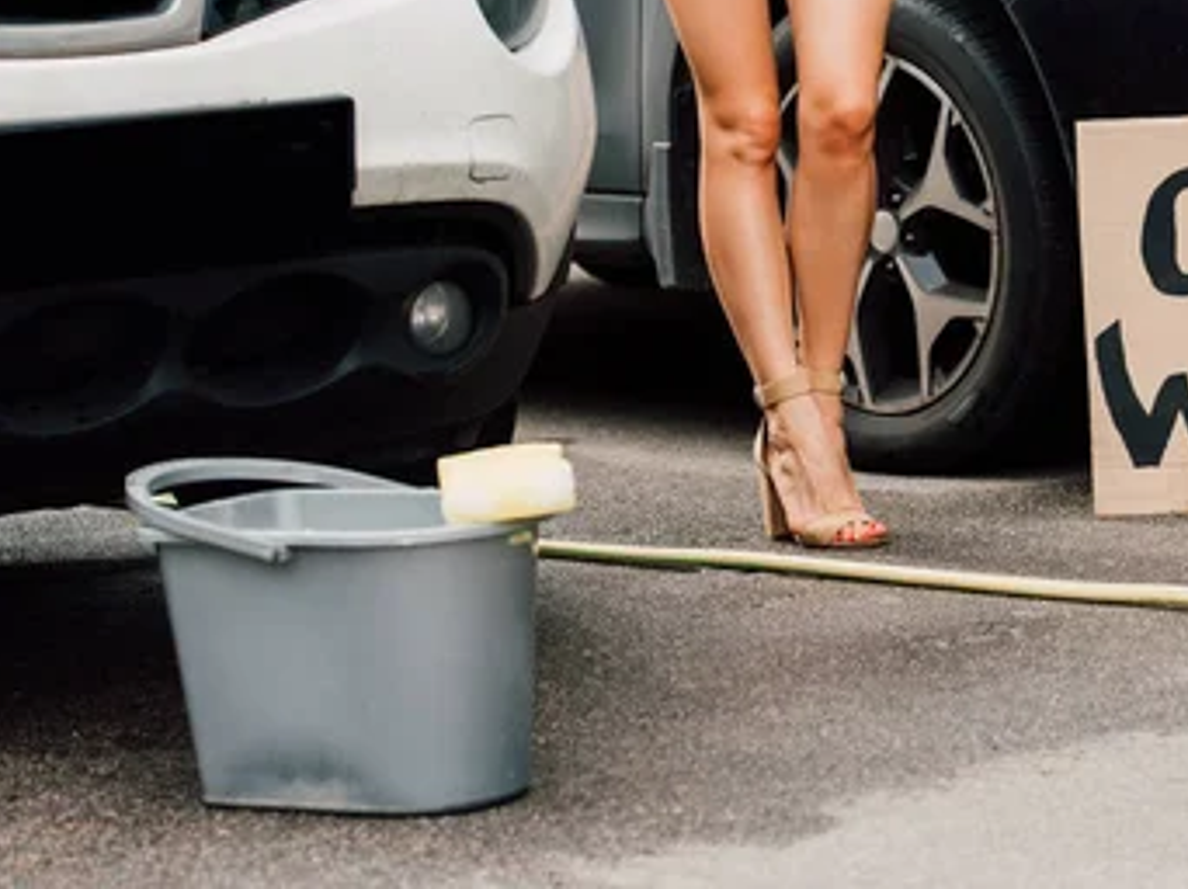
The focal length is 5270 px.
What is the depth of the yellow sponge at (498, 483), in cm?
507.8
